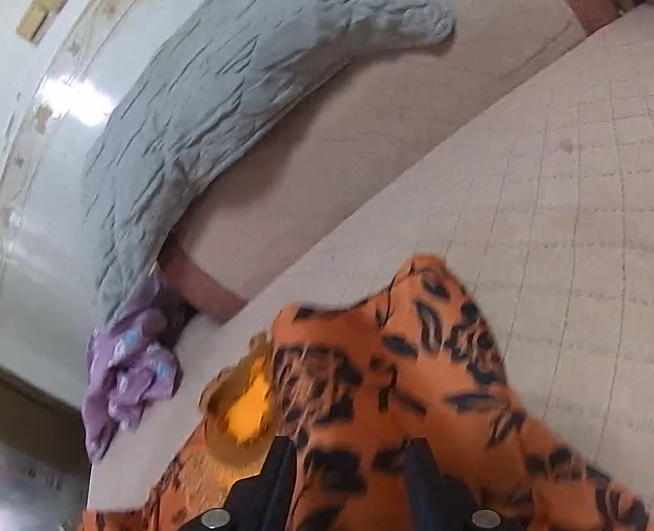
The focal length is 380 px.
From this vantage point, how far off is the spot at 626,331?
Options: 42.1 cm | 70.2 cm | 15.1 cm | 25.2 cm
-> 15.1 cm
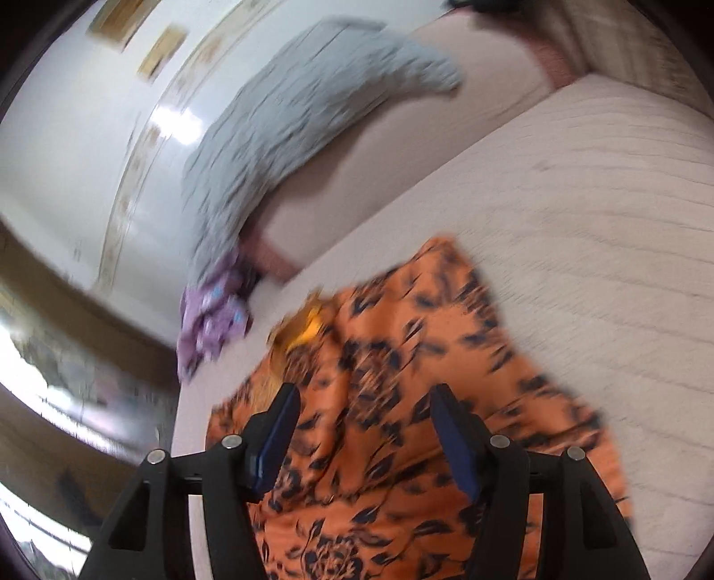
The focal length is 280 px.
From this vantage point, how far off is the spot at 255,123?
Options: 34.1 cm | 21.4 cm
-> 34.1 cm
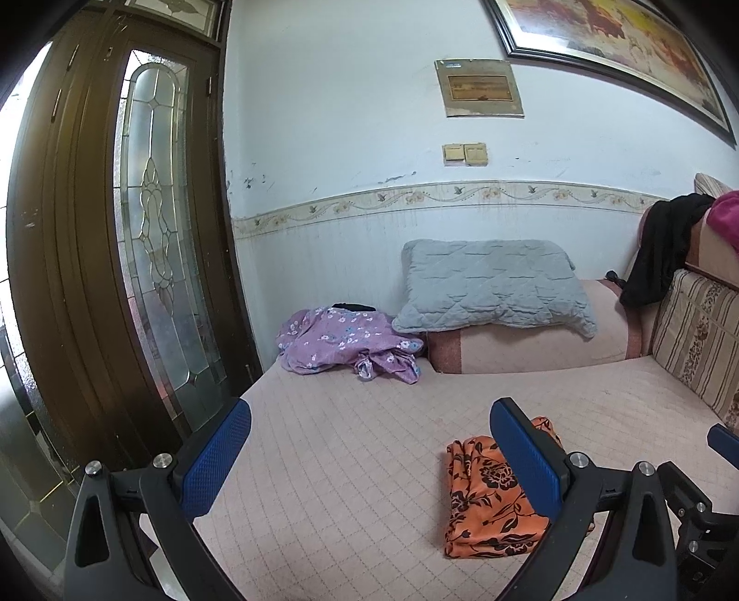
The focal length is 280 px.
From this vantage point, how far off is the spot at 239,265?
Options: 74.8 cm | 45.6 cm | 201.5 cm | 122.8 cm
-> 122.8 cm
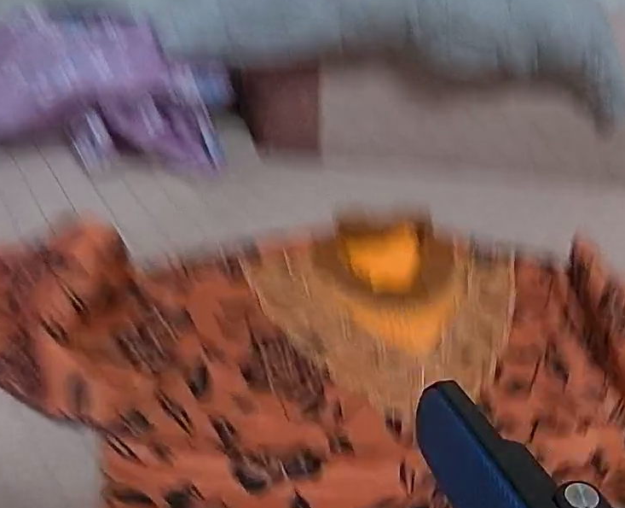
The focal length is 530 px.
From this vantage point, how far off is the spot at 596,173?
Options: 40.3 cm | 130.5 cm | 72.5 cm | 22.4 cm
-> 72.5 cm
